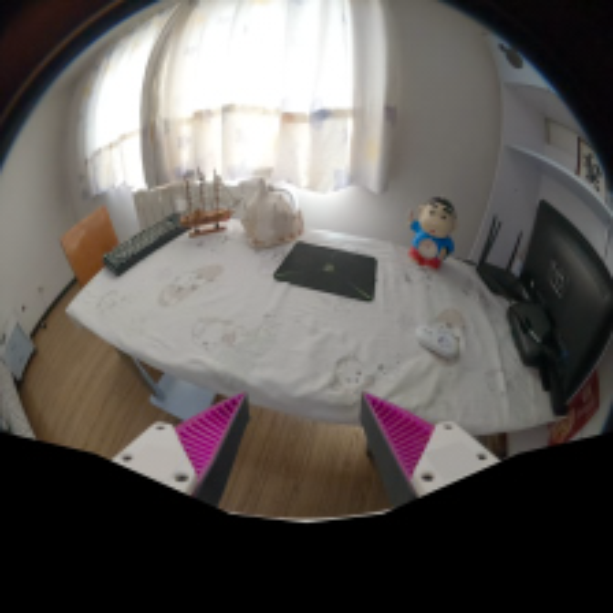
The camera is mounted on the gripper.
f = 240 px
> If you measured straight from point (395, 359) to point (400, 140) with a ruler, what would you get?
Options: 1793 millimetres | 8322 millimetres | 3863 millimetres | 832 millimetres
832 millimetres
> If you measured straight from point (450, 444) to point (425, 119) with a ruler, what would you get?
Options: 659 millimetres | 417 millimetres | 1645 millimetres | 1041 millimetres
1041 millimetres
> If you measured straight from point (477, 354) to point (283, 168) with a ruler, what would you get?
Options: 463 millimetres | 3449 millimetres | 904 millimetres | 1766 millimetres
904 millimetres
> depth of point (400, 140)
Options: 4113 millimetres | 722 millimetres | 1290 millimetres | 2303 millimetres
722 millimetres
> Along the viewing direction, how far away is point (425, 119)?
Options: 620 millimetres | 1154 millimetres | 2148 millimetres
620 millimetres
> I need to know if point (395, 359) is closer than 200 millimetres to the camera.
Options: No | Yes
No
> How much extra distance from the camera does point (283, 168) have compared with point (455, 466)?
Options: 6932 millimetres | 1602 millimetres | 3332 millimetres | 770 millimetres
770 millimetres
